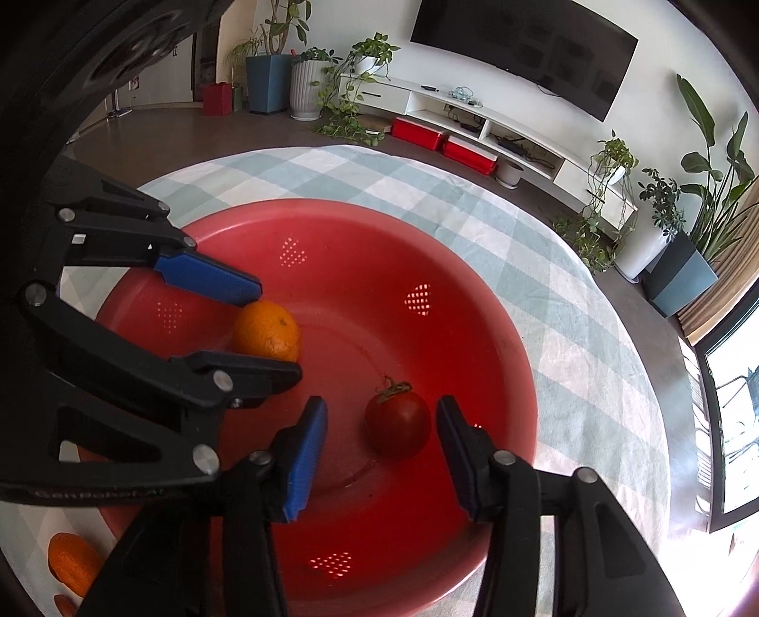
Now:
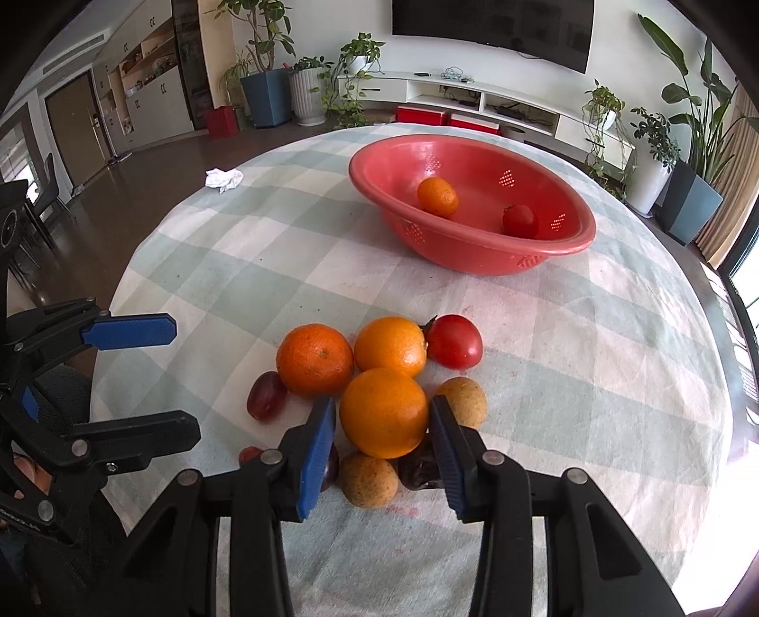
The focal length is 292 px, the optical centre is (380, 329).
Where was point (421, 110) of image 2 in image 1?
[419, 126]
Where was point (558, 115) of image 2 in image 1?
[562, 159]
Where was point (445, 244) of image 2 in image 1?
hidden
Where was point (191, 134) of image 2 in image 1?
[188, 104]
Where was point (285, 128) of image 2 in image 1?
[277, 118]
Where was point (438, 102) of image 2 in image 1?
[438, 120]
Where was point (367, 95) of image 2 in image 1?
[365, 99]
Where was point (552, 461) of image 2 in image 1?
out of view
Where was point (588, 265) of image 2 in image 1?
hidden
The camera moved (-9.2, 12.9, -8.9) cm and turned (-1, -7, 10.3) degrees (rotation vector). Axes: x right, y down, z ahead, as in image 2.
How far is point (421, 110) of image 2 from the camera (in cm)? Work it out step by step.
Match in image 1: (419, 126)
Lens distortion: too large to triangulate
Estimated depth ~ 160.6 cm
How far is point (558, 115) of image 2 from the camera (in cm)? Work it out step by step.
Match in image 1: (562, 159)
Lens distortion: too large to triangulate
Estimated depth ~ 114.9 cm
